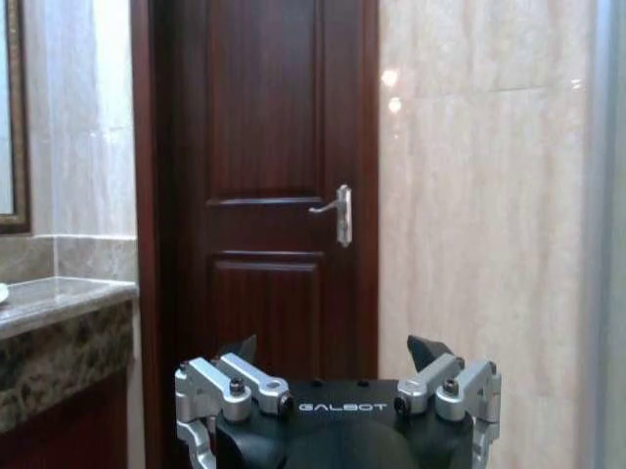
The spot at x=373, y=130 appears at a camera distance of 35.2 inches.
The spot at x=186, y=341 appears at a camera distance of 47.8 inches.
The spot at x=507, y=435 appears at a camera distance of 33.3 inches.
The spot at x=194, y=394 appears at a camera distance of 5.6 inches.
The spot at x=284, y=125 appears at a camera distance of 42.8 inches.
